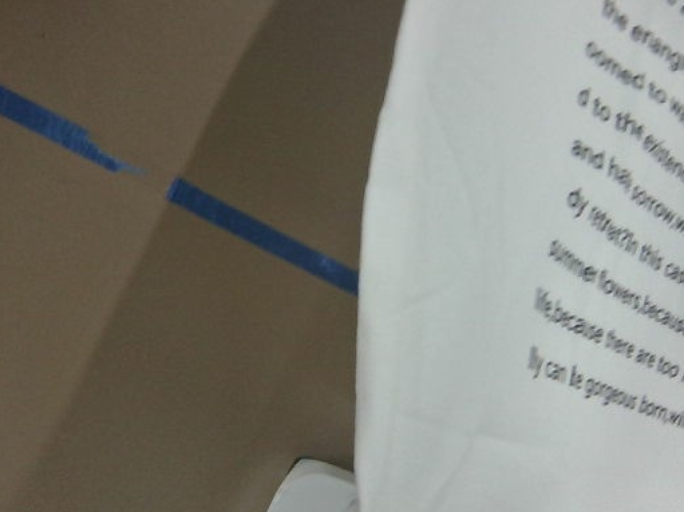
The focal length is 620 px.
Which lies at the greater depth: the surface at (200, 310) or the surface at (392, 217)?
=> the surface at (200, 310)
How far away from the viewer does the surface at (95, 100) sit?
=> about 23.7 cm
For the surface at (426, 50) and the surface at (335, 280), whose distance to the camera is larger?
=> the surface at (335, 280)
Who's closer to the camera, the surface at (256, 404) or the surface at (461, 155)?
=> the surface at (461, 155)
